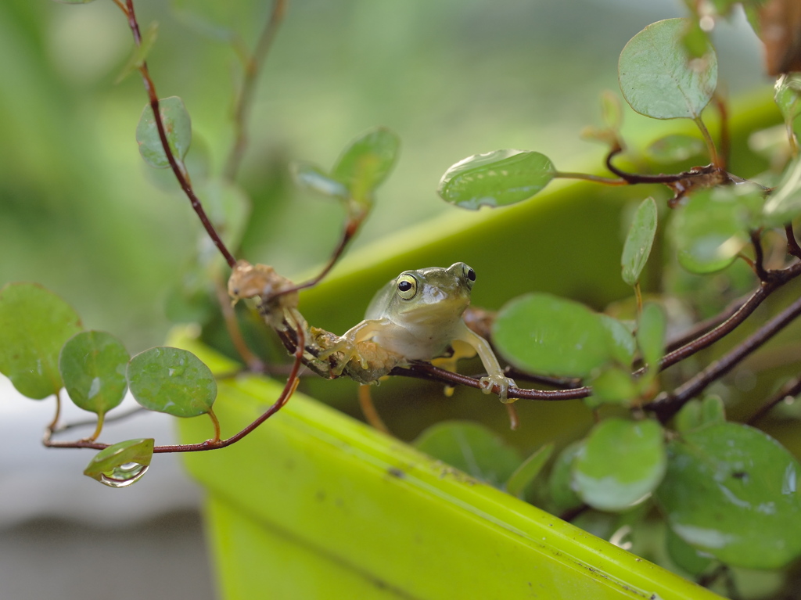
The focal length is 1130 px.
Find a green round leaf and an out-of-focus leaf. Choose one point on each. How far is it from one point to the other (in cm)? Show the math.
Green round leaf: pixel (552, 336), depth ≈ 15.5 cm
Out-of-focus leaf: pixel (496, 178), depth ≈ 17.3 cm
Difference across the image ≈ 2.4 cm
Depth difference = 17.3 - 15.5 = 1.8 cm
Distance = √(difference across the image² + depth difference²) = √(2.4² + 1.8²) = 3.0 cm
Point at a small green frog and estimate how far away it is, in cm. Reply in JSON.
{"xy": [424, 322], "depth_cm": 19.7}
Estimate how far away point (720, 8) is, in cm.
14.3
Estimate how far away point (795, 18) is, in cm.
14.0
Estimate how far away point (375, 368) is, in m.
0.182
